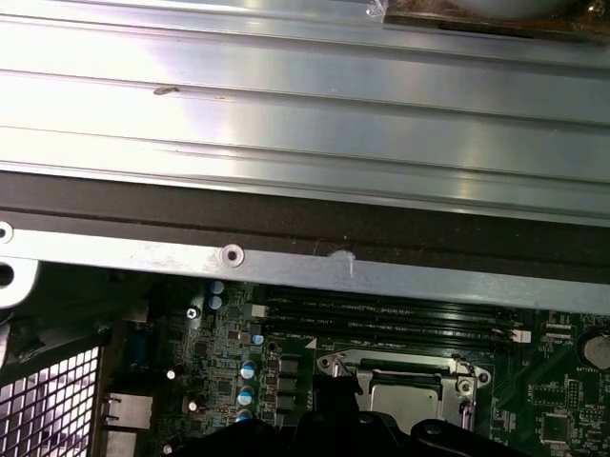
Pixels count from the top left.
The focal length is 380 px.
[request] Assess if the surface at (487, 232) is at a larger distance from the camera than the surface at (525, 351). Return JSON.
[reply] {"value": false}
[request] Assess if the surface at (240, 260) is at a larger distance from the camera than the cpu at (405, 388). Return JSON.
[reply] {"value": false}
[request] Assess if the surface at (431, 361) is at a larger distance from the camera than the surface at (91, 101). Return JSON.
[reply] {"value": false}
